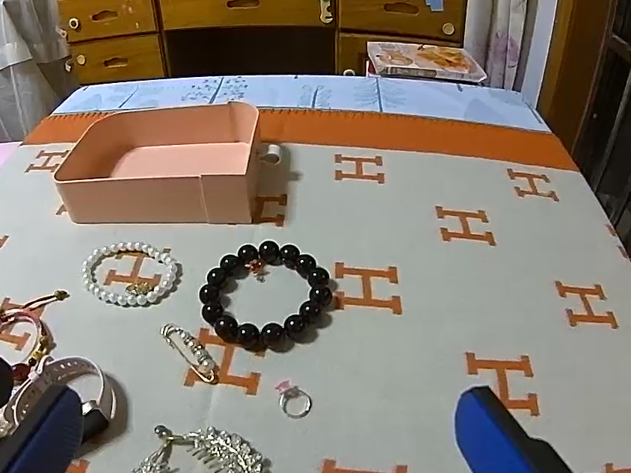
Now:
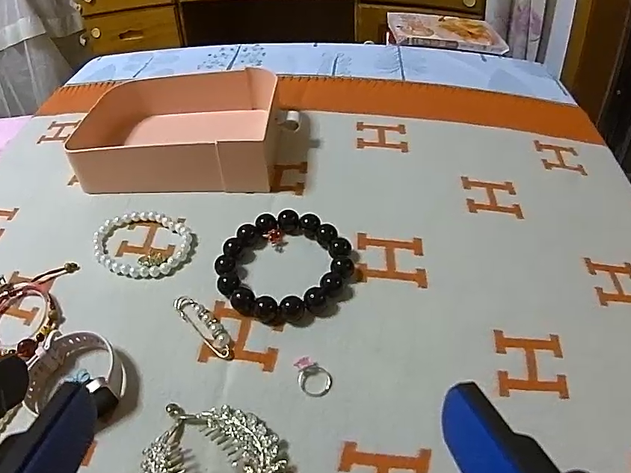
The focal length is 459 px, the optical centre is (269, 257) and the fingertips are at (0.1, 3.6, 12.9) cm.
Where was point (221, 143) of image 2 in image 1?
[205, 177]
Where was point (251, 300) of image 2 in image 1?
[234, 328]
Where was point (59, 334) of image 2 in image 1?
[51, 359]
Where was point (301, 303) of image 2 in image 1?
[282, 330]
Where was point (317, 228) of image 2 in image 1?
[296, 258]
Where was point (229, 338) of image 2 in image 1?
[213, 363]
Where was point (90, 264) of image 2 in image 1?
[79, 292]
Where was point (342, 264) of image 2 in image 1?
[321, 293]
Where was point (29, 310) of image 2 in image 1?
[20, 335]
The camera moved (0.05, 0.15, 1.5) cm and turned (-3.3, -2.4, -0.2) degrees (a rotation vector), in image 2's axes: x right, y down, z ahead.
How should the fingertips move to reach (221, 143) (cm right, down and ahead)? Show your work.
In image 1: (205, 177)
Lens distortion: small
Corrected for the turn = (205, 177) rotated by (3.3, 2.4, 0.2) degrees = (224, 150)
Parallax in y = 150 - 143 = 7 px, too small to triangulate
Depth by eye: about 32.4 cm
Right of the camera: about -3.5 cm
Down from the camera: about -8.3 cm
Offset = (right, down, depth) - fingertips = (-3.5, -8.3, 32.4) - (0.1, 3.6, 12.9) = (-3.6, -11.9, 19.5) cm
Would the fingertips close on that exact spot? no
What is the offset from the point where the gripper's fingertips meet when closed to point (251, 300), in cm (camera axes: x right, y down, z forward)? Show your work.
In image 1: (234, 328)
Lens distortion: small
Corrected for the turn = (234, 328) rotated by (3.3, 2.4, 0.2) degrees = (253, 301)
Parallax in x = 253 - 251 = 2 px, too small to triangulate
Depth by eye: about 27.4 cm
Right of the camera = (x - centre x) * depth / focal length = (251 - 269) * 27.4 / 459 = -1.1 cm
Down from the camera = (y - centre y) * depth / focal length = (300 - 257) * 27.4 / 459 = 2.6 cm
Offset = (right, down, depth) - fingertips = (-1.1, 2.6, 27.4) - (0.1, 3.6, 12.9) = (-1.2, -1.0, 14.5) cm
Would the fingertips close on that exact spot? no
